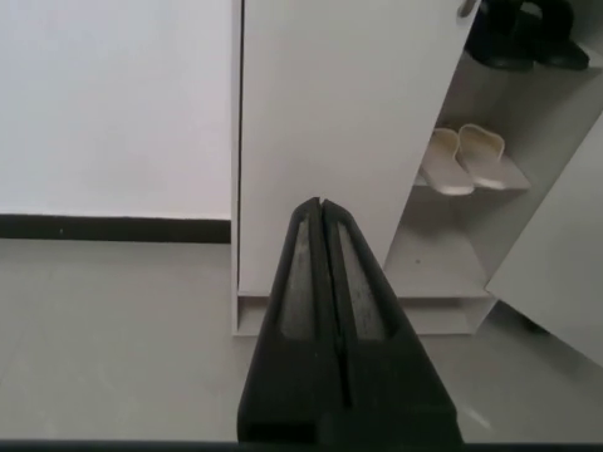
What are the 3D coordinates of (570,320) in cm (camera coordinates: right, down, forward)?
(41.1, 14.5, 63.9)

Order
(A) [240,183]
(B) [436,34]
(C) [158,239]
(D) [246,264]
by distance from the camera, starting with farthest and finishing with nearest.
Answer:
(C) [158,239], (D) [246,264], (A) [240,183], (B) [436,34]

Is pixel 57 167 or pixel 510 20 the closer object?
pixel 510 20

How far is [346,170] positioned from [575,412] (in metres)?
0.62

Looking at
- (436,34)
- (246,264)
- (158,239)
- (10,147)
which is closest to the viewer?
(436,34)

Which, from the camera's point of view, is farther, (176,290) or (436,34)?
(176,290)

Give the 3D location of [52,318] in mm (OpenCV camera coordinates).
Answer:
(-453, 167, 726)

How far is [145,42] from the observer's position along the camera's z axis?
62.2cm

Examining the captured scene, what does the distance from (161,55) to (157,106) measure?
8.5 cm

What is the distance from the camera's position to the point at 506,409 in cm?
71.3

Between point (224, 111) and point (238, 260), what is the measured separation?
280 mm

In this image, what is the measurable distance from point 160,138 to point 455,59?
51.0cm

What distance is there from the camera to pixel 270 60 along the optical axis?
0.40 metres

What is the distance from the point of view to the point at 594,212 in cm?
55.5

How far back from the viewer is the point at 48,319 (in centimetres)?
72.3

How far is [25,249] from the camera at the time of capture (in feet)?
2.69

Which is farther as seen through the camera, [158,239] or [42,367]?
[158,239]

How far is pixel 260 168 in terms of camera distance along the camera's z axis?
481mm

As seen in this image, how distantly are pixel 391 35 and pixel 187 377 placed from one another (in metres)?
0.59

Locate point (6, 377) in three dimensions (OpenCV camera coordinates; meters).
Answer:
(-0.478, 0.246, 0.644)

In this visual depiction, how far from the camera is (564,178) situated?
0.56 metres

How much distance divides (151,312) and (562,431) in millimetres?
745

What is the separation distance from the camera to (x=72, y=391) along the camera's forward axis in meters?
0.64
